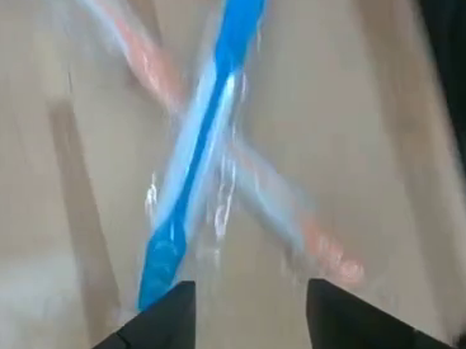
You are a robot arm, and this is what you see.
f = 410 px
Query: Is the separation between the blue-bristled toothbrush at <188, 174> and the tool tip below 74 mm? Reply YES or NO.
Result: YES
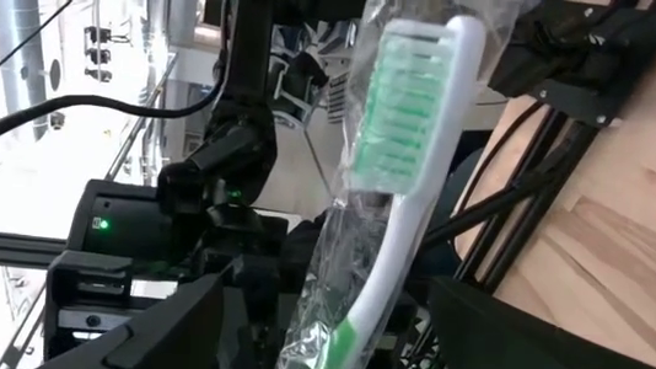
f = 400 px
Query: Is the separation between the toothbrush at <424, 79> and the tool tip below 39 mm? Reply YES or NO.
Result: NO
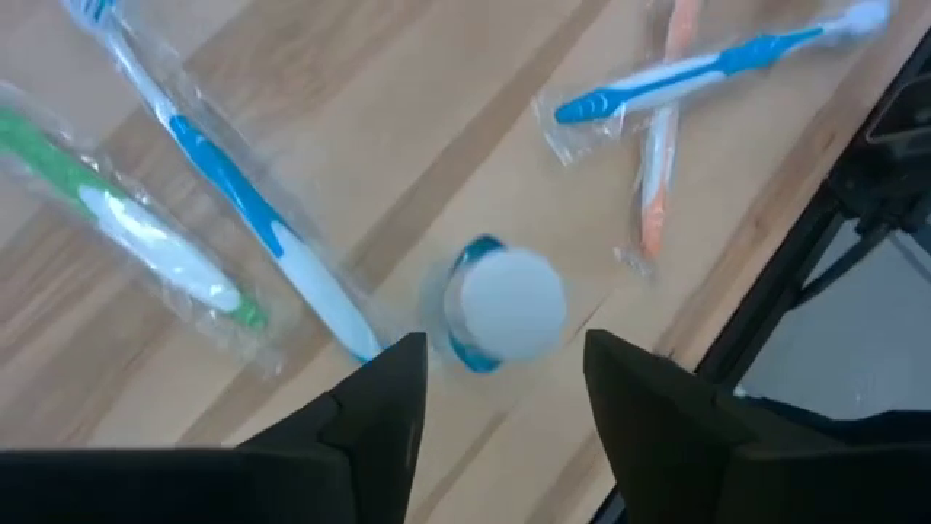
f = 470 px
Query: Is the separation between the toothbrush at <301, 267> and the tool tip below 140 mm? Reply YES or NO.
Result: YES
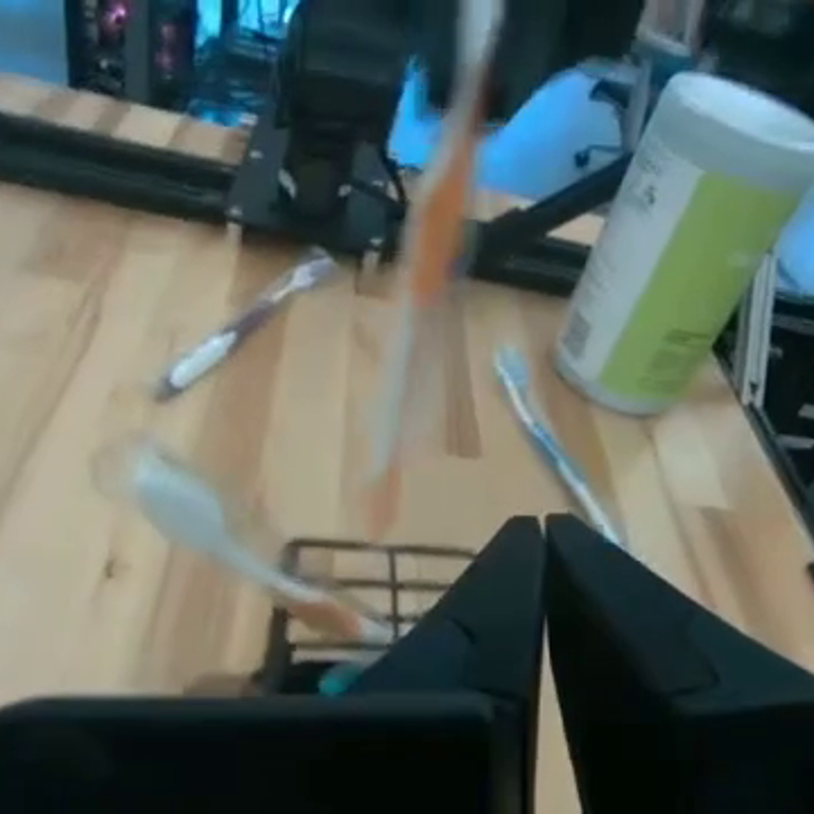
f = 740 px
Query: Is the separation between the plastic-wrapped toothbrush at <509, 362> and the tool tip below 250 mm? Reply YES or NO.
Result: NO
